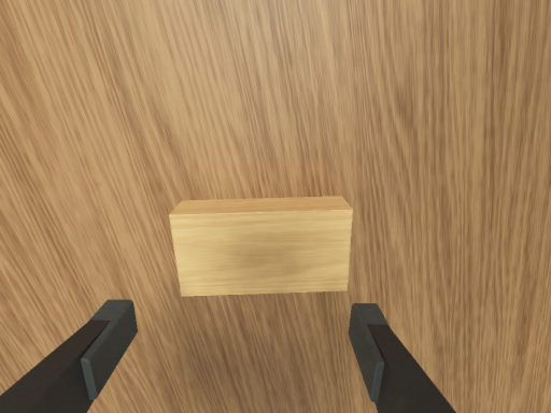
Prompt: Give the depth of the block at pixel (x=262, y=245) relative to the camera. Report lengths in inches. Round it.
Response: Maybe 7in.

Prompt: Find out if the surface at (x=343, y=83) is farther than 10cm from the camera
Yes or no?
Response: yes

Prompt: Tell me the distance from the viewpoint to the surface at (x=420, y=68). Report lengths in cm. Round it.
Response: Roughly 18cm from the viewpoint.

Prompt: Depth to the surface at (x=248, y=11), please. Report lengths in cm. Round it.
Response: The surface at (x=248, y=11) sits about 17cm away.

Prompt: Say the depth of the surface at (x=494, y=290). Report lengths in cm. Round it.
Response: It's about 23cm away.

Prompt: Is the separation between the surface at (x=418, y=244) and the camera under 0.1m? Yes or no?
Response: no

